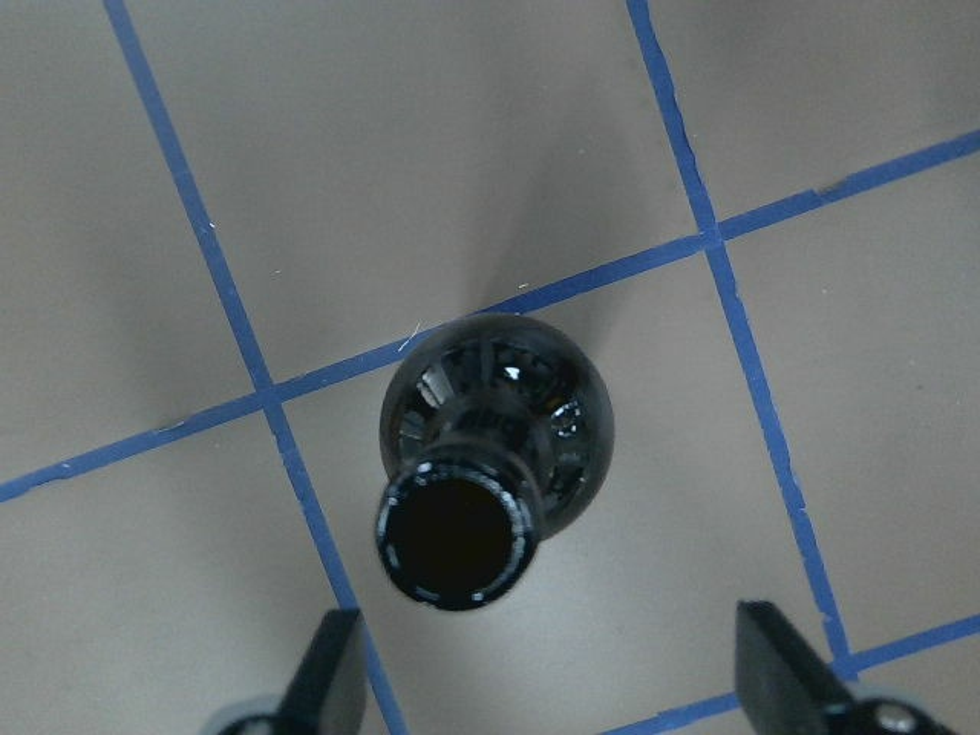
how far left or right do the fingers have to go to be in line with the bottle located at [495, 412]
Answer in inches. Maybe 0.5 in left.
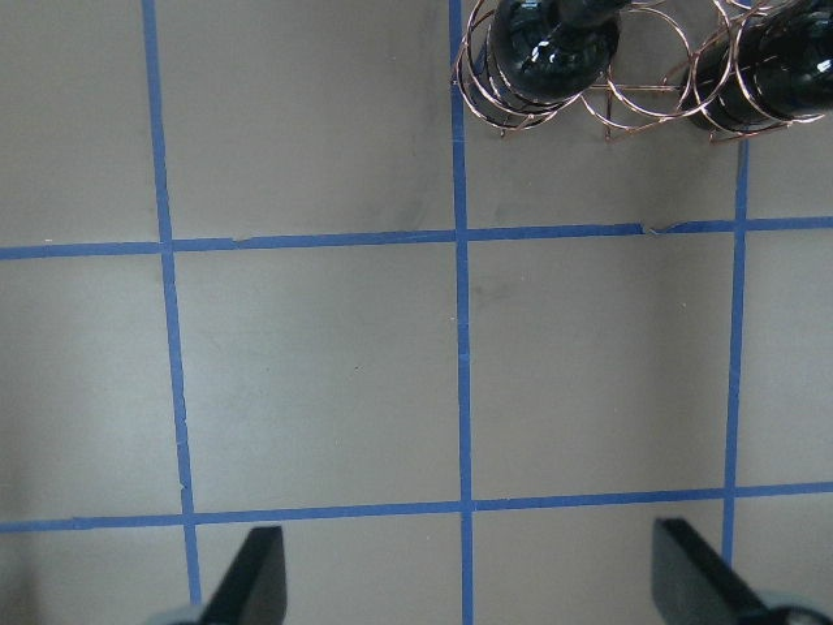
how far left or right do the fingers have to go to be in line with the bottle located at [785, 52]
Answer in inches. Maybe 8.1 in right.
